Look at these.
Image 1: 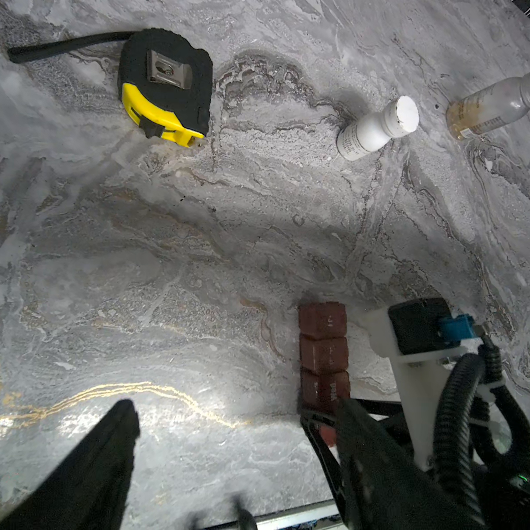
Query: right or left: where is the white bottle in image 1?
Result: Right.
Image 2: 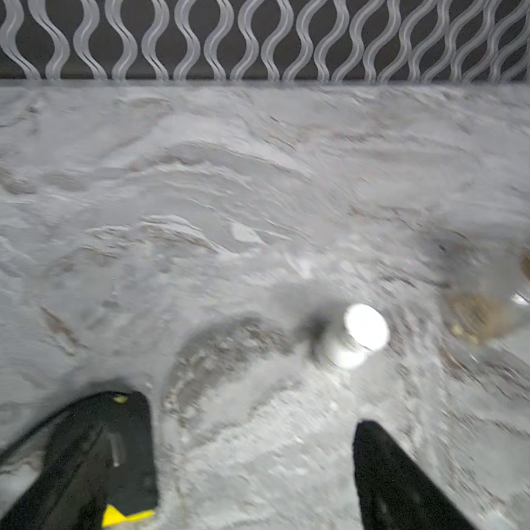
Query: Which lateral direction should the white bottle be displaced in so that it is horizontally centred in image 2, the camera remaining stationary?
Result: Left.
